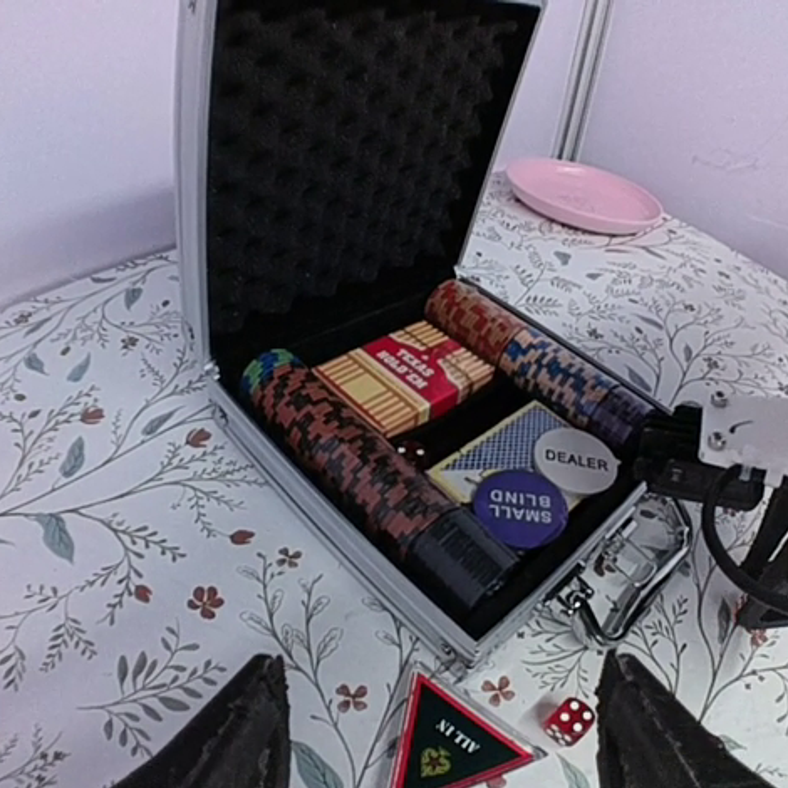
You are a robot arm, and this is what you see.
Q1. Would packing the red die at (569, 723) away shrink the tally of items right of the gripper in the camera's view?
1. yes
2. no
A1. 1

Q2. Does the tan-red card pack at (406, 373) fail to be nearer the camera than the red die at (569, 723)?
1. yes
2. no
A2. 1

Q3. With x increasing rightward, is the step dx from the image centre to the red die at (569, 723) positive?
1. yes
2. no
A3. 1

